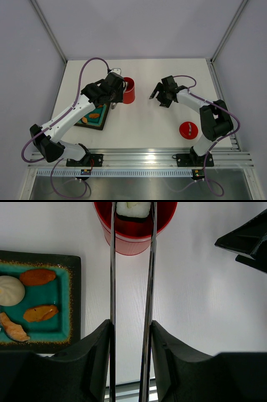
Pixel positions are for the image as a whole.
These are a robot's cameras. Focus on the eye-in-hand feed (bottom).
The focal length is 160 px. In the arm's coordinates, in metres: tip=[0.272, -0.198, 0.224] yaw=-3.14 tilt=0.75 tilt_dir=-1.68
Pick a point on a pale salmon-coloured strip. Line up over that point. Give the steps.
Pale salmon-coloured strip: at (13, 329)
Where the gripper would land: (123, 300)
Offset right in the picture ≈ -0.224 m
Offset up in the picture ≈ -0.059 m
Picture right, in the arm's axes = (cos(yaw), sin(yaw)) = (cos(-3.14), sin(-3.14)) = (-1.000, -0.002)
Picture up, in the arm's axes = (-sin(yaw), cos(yaw)) = (0.002, -1.000)
Move = offset right × picture right + offset up × picture up = -0.224 × (-1.000, -0.002) + (-0.059) × (0.002, -1.000) = (0.224, 0.059) m
Goal = tip + move = (0.272, -0.198) + (0.224, 0.059) = (0.496, -0.139) m
Distance to move = √(0.224² + 0.059²) = 0.232 m
Already lined up (within 0.02 m)? 0.232 ≥ 0.02, so no
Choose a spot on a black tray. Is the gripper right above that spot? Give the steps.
Black tray: at (77, 302)
Where the gripper would land: (123, 300)
Offset right in the picture ≈ -0.094 m
Offset up in the picture ≈ -0.003 m
Picture right, in the arm's axes = (cos(yaw), sin(yaw)) = (cos(-3.14), sin(-3.14)) = (-1.000, -0.002)
Picture up, in the arm's axes = (-sin(yaw), cos(yaw)) = (0.002, -1.000)
Move = offset right × picture right + offset up × picture up = -0.094 × (-1.000, -0.002) + (-0.003) × (0.002, -1.000) = (0.094, 0.003) m
Goal = tip + move = (0.272, -0.198) + (0.094, 0.003) = (0.366, -0.195) m
Distance to move = √(0.094² + 0.003²) = 0.094 m
Lined up (within 0.02 m)? 0.094 ≥ 0.02, so no
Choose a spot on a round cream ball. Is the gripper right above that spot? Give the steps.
Round cream ball: at (10, 290)
Where the gripper would land: (123, 300)
Offset right in the picture ≈ -0.211 m
Offset up in the picture ≈ 0.021 m
Picture right, in the arm's axes = (cos(yaw), sin(yaw)) = (cos(-3.14), sin(-3.14)) = (-1.000, -0.002)
Picture up, in the arm's axes = (-sin(yaw), cos(yaw)) = (0.002, -1.000)
Move = offset right × picture right + offset up × picture up = -0.211 × (-1.000, -0.002) + 0.021 × (0.002, -1.000) = (0.211, -0.021) m
Goal = tip + move = (0.272, -0.198) + (0.211, -0.021) = (0.483, -0.219) m
Distance to move = √(0.211² + (-0.021)²) = 0.212 m
Lined up (within 0.02 m)? 0.212 ≥ 0.02, so no
